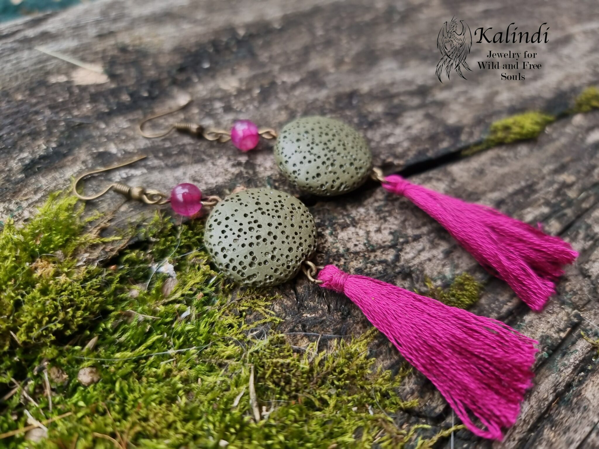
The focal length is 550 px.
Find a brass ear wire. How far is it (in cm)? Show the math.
Position in the image: (123, 188)
Edge pixels: (75, 179), (168, 197)
Size in pixels = √((168 − 75)² + (197 − 179)²) = 95 px
True size ≈ 2.3 cm
Distance from the camera = focal length × true size / size in pixels = 550 × 2.3 / 95 = 13.3 cm
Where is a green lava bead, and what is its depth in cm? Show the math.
Position in the image: (260, 236)
Edge pixels: (204, 238), (316, 235)
Size in pixels = √((316 − 204)² + (238 − 235)²) = 112 px
True size ≈ 2.5 cm
Distance from the camera = focal length × true size / size in pixels = 550 × 2.5 / 112 = 12.3 cm
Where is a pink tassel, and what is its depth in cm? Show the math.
Position in the image: (449, 348)
Edge pixels: (327, 265), (521, 400)
Size in pixels = √((521 − 327)² + (400 − 265)²) = 236 px
True size ≈ 4.9 cm
Distance from the camera = focal length × true size / size in pixels = 550 × 4.9 / 236 = 11.4 cm
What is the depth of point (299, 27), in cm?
18.2
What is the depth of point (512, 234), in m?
0.130
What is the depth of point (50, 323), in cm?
11.0
